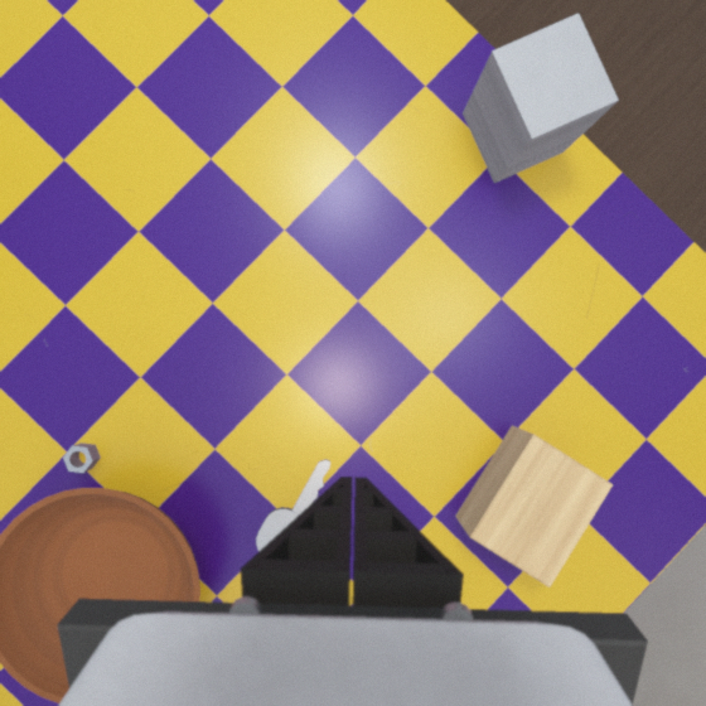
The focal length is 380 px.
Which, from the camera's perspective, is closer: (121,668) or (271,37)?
(121,668)

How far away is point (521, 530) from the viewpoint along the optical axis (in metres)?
0.176

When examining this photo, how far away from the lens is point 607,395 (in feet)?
0.663

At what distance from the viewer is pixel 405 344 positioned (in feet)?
0.658

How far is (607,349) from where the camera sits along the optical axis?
203 millimetres

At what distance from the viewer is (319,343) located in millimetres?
200

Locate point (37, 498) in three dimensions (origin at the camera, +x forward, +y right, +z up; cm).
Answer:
(19.6, -16.4, -7.6)

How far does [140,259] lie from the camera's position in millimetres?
199

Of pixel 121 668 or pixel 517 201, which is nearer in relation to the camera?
pixel 121 668

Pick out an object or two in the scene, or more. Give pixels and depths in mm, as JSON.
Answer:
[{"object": "nut", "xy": [75, 458], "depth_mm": 194}, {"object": "block", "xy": [532, 504], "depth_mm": 176}, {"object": "key", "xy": [288, 513], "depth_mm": 196}, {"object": "bowl", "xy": [82, 564], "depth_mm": 192}, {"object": "cube", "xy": [537, 97], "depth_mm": 162}]

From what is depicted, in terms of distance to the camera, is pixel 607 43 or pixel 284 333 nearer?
pixel 284 333

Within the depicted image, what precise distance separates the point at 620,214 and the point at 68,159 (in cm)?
29.5

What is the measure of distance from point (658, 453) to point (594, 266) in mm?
106

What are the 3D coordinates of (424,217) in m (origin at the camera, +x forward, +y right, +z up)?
(0.202, 0.038, 0.072)

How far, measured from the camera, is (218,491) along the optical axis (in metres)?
0.198

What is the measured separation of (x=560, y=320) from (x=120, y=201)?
242 millimetres

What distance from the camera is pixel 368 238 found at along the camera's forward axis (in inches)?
7.91

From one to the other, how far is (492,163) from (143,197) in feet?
0.603
